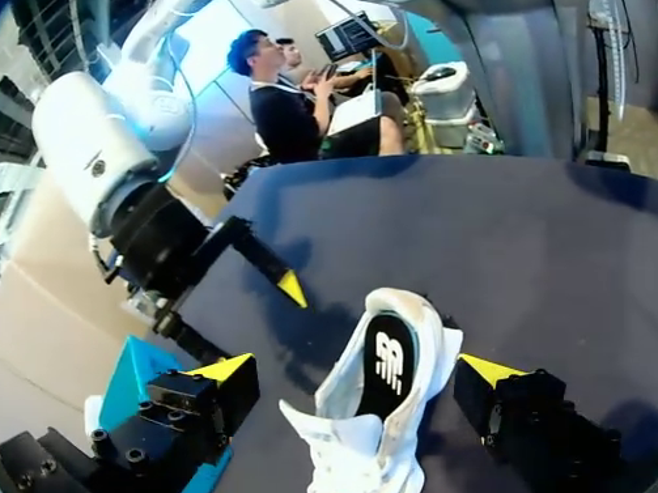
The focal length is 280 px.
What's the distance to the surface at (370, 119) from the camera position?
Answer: 1.117 metres
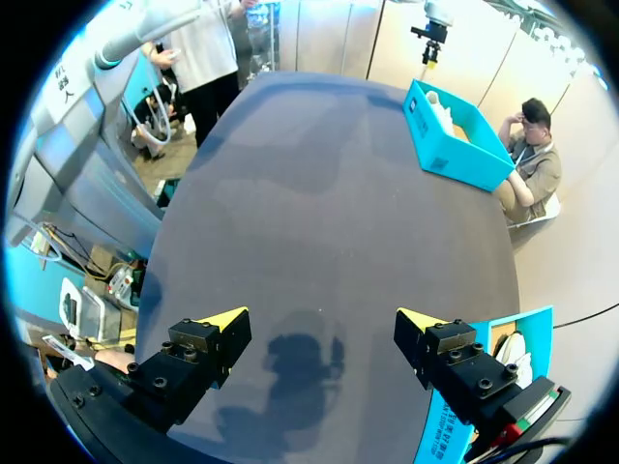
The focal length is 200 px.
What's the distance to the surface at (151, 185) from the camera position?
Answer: 1.300 metres
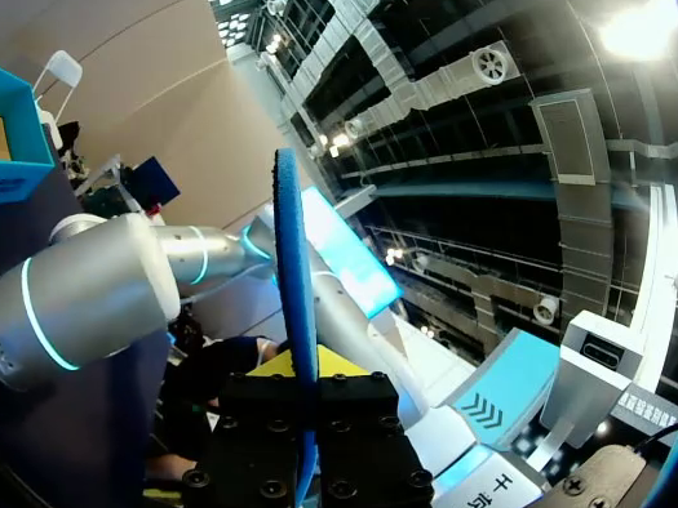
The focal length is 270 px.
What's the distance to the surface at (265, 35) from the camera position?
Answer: 6.547 metres
